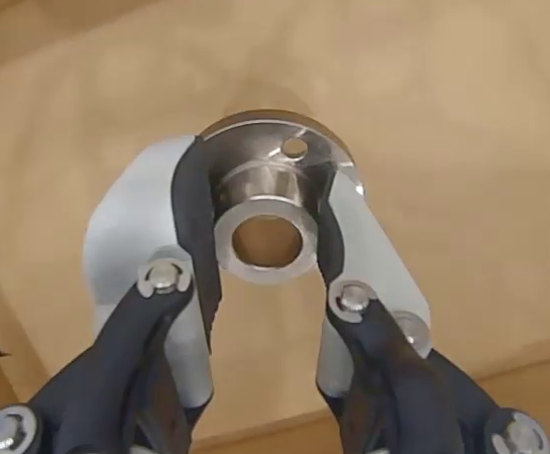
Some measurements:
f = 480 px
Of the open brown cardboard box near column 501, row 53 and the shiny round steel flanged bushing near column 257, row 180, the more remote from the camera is the open brown cardboard box.
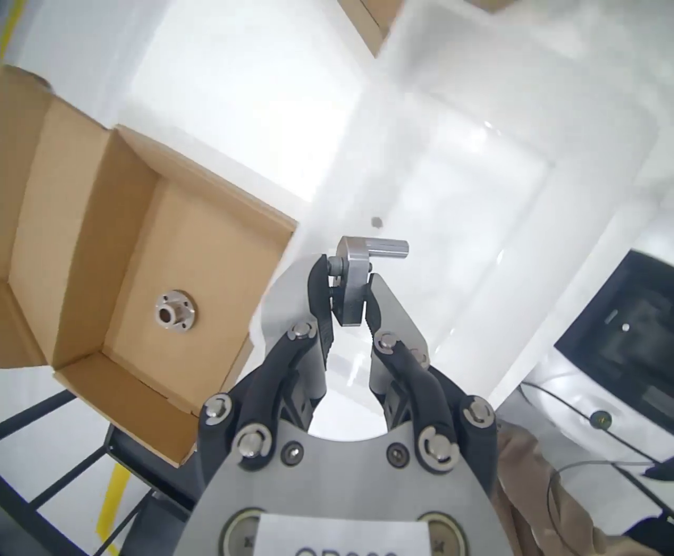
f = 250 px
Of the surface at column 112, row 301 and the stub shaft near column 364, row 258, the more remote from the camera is the surface at column 112, row 301.
